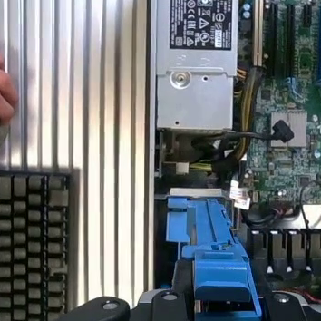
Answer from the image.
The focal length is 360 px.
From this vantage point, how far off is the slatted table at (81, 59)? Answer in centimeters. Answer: 47.4 centimeters.
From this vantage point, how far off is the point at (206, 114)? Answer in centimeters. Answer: 29.5 centimeters.
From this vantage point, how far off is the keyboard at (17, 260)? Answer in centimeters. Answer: 45.3 centimeters.
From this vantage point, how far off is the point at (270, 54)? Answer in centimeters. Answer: 43.1 centimeters.
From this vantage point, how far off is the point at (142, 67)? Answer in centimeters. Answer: 46.7 centimeters.
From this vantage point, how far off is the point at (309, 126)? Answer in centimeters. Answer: 43.4 centimeters.
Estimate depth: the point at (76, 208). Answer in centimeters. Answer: 47.9 centimeters.
